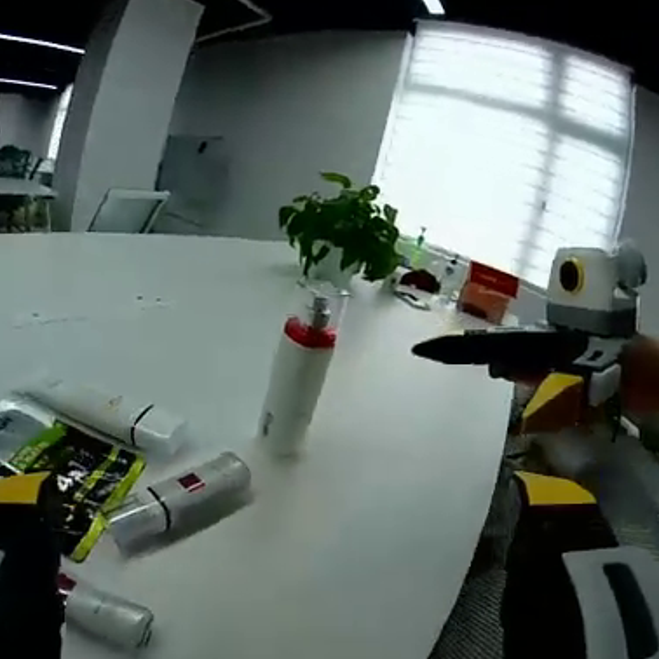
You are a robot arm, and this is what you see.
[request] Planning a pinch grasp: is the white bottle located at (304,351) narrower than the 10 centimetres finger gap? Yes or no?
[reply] yes
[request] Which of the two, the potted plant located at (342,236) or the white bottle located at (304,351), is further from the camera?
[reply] potted plant
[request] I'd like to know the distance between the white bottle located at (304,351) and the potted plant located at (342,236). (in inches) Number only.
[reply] 29.2
